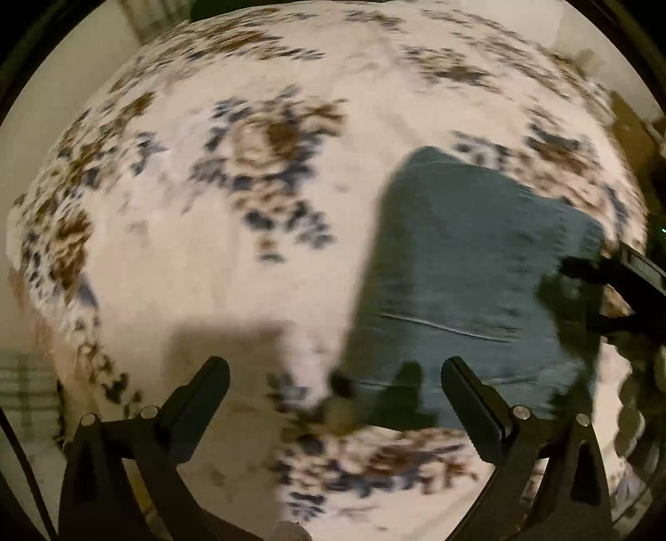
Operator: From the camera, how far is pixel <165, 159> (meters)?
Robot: Pixel <165, 159> sits about 0.23m away.
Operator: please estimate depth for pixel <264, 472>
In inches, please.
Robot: Roughly 7in from the viewpoint.
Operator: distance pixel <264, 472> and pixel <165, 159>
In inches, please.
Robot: They're about 14in apart.
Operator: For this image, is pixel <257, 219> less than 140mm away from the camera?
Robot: No.
